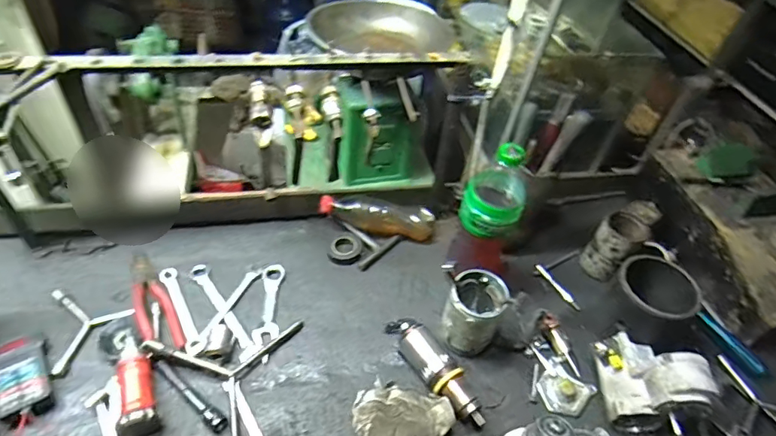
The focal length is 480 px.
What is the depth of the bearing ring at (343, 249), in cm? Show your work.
Edge pixels: (329, 248), (363, 248)
True span across the line of sight: about 5.7 cm
Apparent span = 363 - 329 = 34 px
Distance = focal length * true span / apparent span = 480 * 5.7 / 34 = 80.5 cm
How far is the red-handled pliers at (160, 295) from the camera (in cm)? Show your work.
Edge pixels: (138, 252), (177, 348)
True span across the line of sight: about 15.1 cm
Apparent span = sqrt((177 - 138)^2 + (348 - 252)^2) = 104 px
Distance = focal length * true span / apparent span = 480 * 15.1 / 104 = 69.7 cm
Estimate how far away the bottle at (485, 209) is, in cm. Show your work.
Edge pixels: (508, 142), (476, 268)
True span across the line of sight: about 18.5 cm
Apparent span = sqrt((508 - 476)^2 + (268 - 142)^2) = 130 px
Distance = focal length * true span / apparent span = 480 * 18.5 / 130 = 68.3 cm
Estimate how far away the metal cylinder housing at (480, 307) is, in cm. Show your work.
Edge pixels: (492, 272), (455, 353)
True span across the line of sight: about 12.4 cm
Apparent span = sqrt((492 - 455)^2 + (353 - 272)^2) = 89 px
Distance = focal length * true span / apparent span = 480 * 12.4 / 89 = 66.9 cm
